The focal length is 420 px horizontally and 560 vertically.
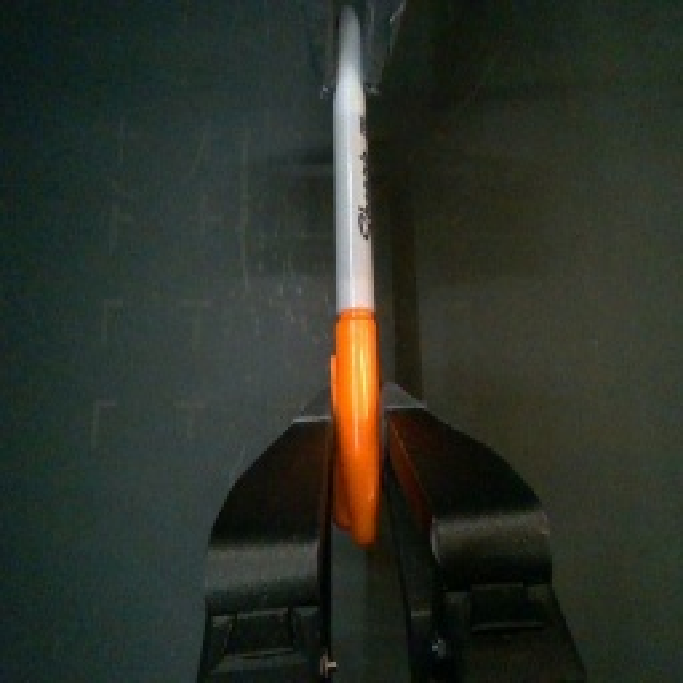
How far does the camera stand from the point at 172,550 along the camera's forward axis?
16.2 centimetres

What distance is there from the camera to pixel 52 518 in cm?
16.5

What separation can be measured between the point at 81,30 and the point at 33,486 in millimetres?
163

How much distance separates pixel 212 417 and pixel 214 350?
21 mm

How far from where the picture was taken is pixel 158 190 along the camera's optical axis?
0.19 metres

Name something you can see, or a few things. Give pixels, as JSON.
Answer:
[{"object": "orange cap", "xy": [356, 441]}]

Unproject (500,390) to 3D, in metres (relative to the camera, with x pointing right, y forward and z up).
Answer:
(0.065, 0.170, -0.014)

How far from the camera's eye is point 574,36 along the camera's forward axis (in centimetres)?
19.7

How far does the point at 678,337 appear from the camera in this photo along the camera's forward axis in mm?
172

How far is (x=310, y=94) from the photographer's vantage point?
0.636 ft

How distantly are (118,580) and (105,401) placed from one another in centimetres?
5.3

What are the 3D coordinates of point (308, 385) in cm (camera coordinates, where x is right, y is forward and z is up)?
(-1.3, 17.2, -1.2)

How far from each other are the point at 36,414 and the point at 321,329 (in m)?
0.12

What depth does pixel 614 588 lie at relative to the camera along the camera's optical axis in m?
0.16

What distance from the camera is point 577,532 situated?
0.527 ft
